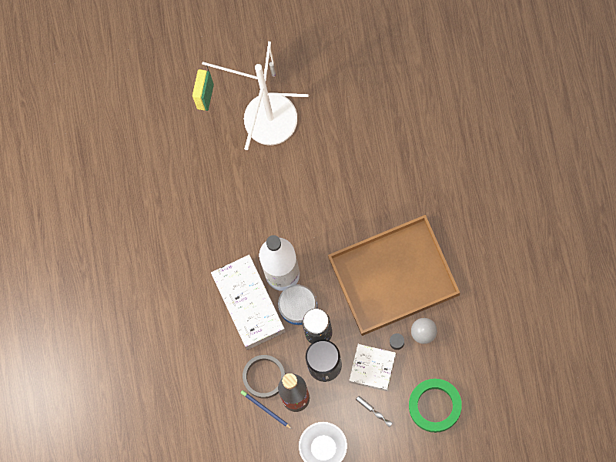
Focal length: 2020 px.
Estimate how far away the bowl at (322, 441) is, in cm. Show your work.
Physical span ≈ 9.9 cm
Endpoints: (299, 441), (346, 441)
Span in the image = 346 - 299 = 47 px
Distance from the camera = focal length * physical span / span in the image = 2020 * 9.9 / 47 = 425.5 cm
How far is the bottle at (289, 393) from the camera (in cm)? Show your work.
Physical span ≈ 5.8 cm
Endpoints: (280, 397), (306, 388)
Span in the image = sqrt((306 - 280)^2 + (397 - 388)^2) = 28 px
Distance from the camera = focal length * physical span / span in the image = 2020 * 5.8 / 28 = 418.4 cm
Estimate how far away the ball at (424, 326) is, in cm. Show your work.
Physical span ≈ 5.5 cm
Endpoints: (424, 318), (424, 343)
Span in the image = 343 - 318 = 25 px
Distance from the camera = focal length * physical span / span in the image = 2020 * 5.5 / 25 = 444.4 cm
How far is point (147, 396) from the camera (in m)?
4.390
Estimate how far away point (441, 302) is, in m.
4.398
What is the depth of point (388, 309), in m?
4.406
